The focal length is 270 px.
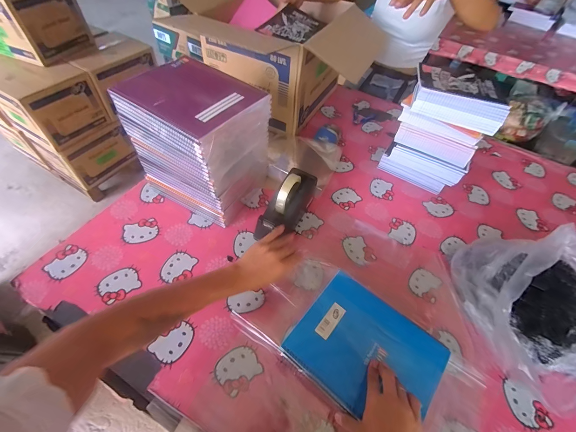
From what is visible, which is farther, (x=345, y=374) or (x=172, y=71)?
(x=172, y=71)

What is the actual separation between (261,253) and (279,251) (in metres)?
0.037

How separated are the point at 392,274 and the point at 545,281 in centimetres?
28.0

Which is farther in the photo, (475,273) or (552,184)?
(552,184)

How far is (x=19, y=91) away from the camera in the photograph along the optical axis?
146.6cm

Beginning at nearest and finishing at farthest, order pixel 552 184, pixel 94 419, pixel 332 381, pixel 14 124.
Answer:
pixel 332 381 → pixel 552 184 → pixel 94 419 → pixel 14 124

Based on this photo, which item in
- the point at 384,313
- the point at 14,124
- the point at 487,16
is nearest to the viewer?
the point at 384,313

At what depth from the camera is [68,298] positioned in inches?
22.75

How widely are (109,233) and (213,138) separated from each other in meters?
0.411

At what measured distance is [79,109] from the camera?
1494 mm

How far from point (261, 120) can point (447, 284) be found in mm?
579

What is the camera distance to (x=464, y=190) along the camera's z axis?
85.5cm

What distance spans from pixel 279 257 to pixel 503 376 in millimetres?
511

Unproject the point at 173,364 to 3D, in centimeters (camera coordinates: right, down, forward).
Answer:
(-21.8, 28.2, 51.6)

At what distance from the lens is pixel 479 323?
1.866ft

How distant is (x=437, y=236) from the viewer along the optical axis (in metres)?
0.741

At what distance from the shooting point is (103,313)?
1.150ft

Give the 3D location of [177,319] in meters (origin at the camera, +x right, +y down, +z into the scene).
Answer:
(-0.168, 0.157, 0.413)

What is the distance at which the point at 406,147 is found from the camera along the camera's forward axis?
0.790 meters

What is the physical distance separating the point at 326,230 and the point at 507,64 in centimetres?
176.7

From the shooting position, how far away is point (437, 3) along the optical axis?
95.9 cm

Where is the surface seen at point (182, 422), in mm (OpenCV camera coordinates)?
(-181, 356, 467)

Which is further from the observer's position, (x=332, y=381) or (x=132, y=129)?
(x=132, y=129)
